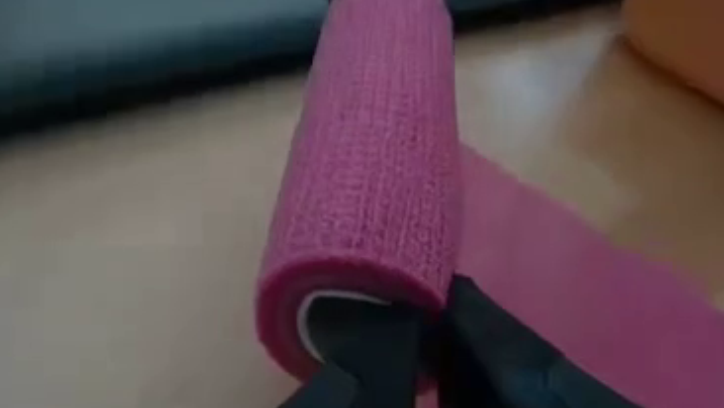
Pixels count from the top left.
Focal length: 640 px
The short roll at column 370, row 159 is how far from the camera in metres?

0.11 metres

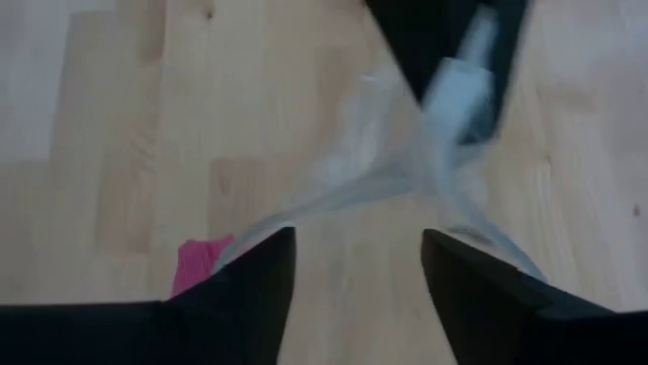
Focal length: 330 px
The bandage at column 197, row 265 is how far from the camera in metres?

0.23 metres

